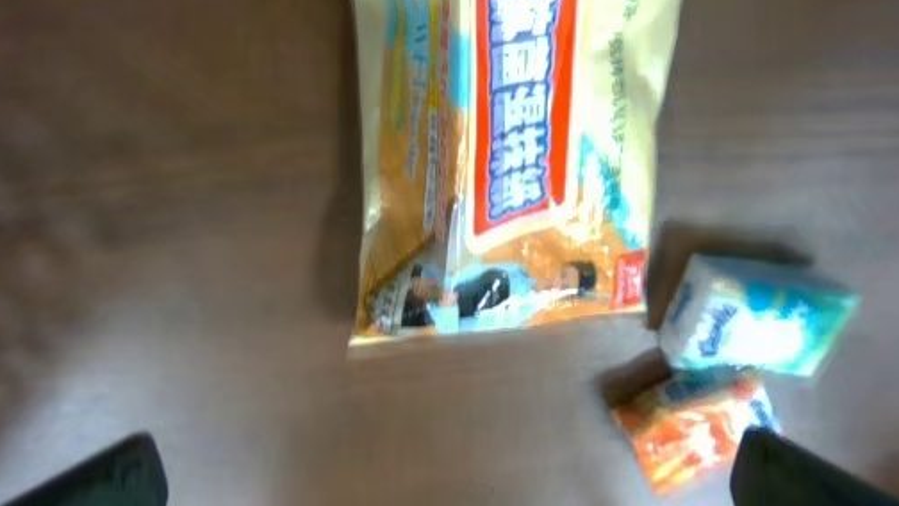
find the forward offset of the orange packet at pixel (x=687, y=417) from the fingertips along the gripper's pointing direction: 15.8 centimetres.
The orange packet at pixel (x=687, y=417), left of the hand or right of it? Right.
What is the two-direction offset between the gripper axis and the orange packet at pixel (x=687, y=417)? Right 12.0 centimetres; down 13.1 centimetres.
